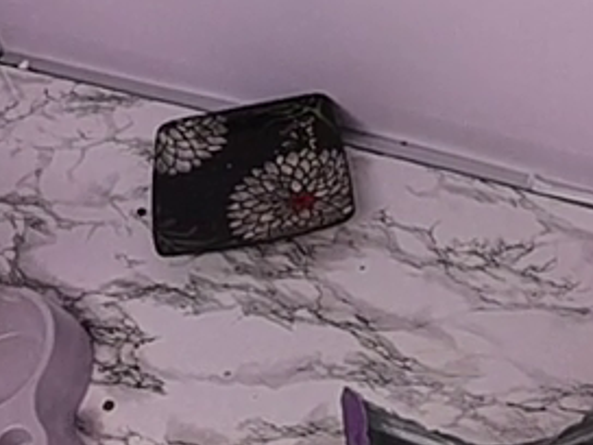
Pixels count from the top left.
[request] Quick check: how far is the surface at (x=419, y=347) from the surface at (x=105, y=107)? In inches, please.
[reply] Approximately 19.6 inches
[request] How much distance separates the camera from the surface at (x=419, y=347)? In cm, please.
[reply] Approximately 60.5 centimeters
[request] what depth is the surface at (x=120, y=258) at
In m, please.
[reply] Approximately 0.723 meters
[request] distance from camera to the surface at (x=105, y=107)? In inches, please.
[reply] Approximately 35.0 inches
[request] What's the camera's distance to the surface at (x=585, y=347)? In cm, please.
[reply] Approximately 57.7 centimeters
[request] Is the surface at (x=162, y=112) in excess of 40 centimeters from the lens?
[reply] Yes
